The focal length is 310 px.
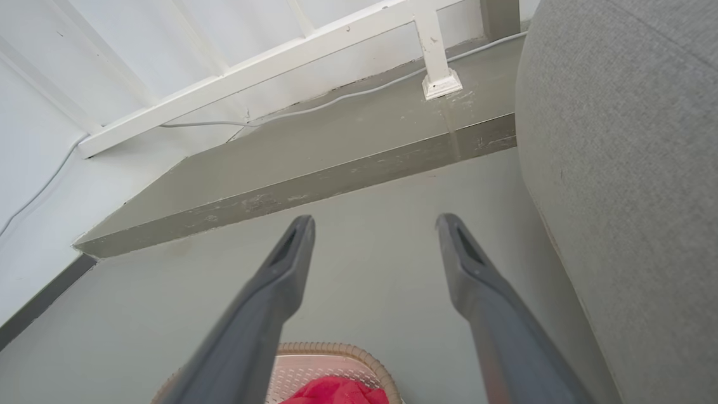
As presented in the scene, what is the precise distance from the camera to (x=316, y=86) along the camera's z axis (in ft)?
2.751

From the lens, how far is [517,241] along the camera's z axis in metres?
0.421

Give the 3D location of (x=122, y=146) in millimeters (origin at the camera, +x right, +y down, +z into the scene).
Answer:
(-607, -141, 788)

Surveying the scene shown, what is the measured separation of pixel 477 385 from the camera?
333 mm

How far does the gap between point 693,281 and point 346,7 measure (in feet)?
2.566

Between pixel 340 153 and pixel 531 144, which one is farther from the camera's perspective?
pixel 340 153

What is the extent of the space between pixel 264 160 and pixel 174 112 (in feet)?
0.679

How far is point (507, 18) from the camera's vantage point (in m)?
0.644

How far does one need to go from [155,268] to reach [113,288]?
0.126 metres

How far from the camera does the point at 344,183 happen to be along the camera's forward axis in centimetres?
60.7

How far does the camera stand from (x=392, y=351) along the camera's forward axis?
393 millimetres

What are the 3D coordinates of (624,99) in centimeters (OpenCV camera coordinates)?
(13.7, -5.3, 15.3)

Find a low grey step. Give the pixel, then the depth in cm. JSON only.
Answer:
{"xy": [314, 156], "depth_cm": 62.9}

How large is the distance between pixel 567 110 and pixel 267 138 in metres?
0.676

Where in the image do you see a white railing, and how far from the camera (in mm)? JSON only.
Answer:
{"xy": [311, 47], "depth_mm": 545}

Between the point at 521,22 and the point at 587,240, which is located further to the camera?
the point at 521,22

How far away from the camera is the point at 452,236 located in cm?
9.2

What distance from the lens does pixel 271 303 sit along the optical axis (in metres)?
0.076

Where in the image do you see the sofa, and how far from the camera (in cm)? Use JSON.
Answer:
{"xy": [657, 162], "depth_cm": 13.4}

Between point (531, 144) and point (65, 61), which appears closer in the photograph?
point (531, 144)
